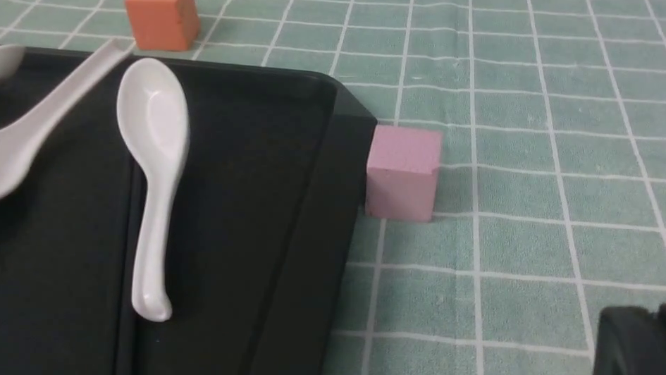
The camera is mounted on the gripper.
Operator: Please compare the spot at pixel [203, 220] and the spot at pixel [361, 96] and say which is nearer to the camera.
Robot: The spot at pixel [203, 220] is in front.
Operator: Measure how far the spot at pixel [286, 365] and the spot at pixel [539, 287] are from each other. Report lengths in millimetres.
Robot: The distance is about 123 millimeters.
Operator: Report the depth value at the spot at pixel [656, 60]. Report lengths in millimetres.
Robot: Depth: 429 millimeters.
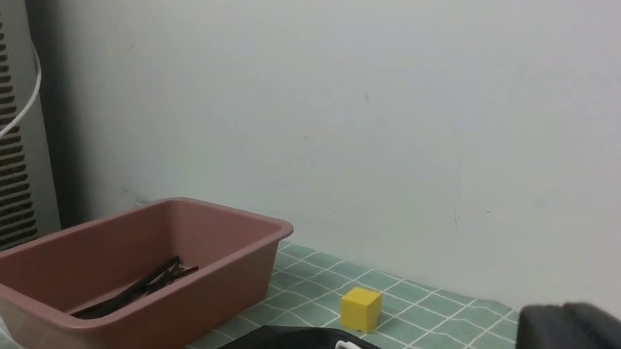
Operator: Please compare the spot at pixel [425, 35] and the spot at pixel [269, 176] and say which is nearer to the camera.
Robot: The spot at pixel [425, 35] is in front.
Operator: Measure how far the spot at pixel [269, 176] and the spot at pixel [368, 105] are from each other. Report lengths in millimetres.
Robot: The distance is about 214 millimeters.
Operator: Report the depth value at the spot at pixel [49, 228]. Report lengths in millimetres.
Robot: Depth: 1246 millimeters.
